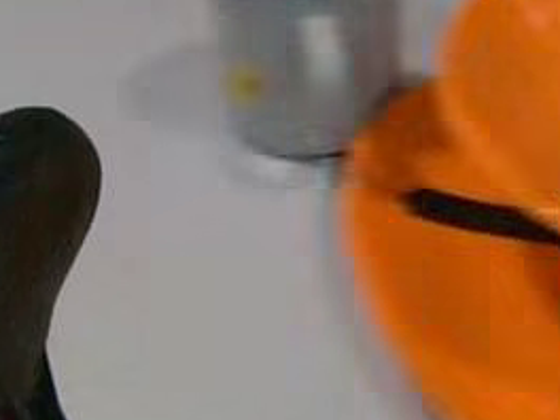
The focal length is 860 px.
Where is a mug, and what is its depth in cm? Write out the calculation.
Position in the image: (289, 98)
Edge pixels: (219, 35), (397, 35)
Size in the image = 397 - 219 = 178 px
Real size ≈ 6.7 cm
Depth = focal length × real size / size in the image = 860 × 6.7 / 178 = 32.4 cm
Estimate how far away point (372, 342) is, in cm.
25.9
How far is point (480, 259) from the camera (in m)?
0.28
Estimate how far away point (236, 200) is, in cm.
32.6
